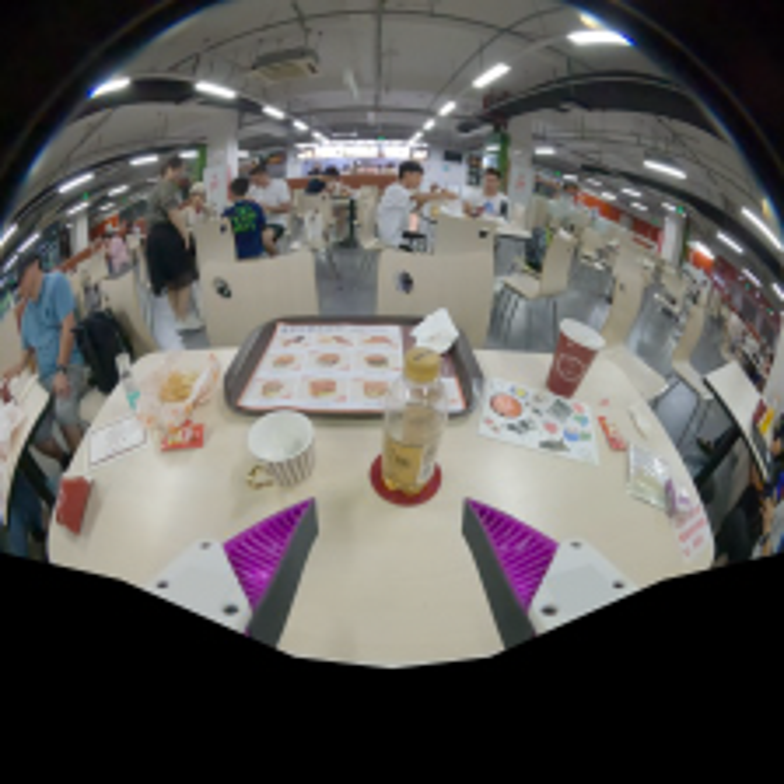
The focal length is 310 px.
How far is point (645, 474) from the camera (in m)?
0.364
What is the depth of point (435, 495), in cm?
35.3
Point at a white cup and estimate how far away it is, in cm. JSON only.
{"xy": [285, 442], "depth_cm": 37.3}
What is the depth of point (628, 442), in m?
0.422
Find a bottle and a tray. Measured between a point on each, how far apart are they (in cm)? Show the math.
Bottle: at (414, 421), depth: about 26.0 cm
Tray: at (460, 362), depth: about 53.4 cm
Gap across the image: about 12.6 cm
Depth gap = 53.4 - 26.0 = 27.4 cm
Straight-line distance = sqrt(gap across the image^2 + depth gap^2) = sqrt(12.6^2 + 27.4^2) = 30.2 cm
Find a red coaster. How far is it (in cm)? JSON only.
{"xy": [435, 484], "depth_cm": 36.3}
